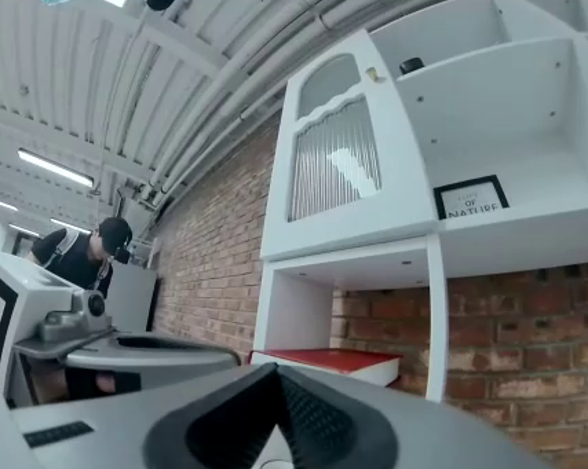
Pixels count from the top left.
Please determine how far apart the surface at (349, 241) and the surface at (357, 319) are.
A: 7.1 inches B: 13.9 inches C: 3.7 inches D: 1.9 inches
B

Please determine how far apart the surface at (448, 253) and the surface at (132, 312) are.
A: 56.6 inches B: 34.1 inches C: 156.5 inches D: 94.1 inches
D

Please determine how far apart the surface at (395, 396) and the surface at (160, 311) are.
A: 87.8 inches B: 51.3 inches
A

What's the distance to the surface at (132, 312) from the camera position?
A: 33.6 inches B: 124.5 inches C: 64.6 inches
C

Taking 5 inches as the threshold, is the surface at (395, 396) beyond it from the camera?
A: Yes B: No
B

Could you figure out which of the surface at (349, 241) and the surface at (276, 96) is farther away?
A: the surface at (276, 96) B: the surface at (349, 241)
A

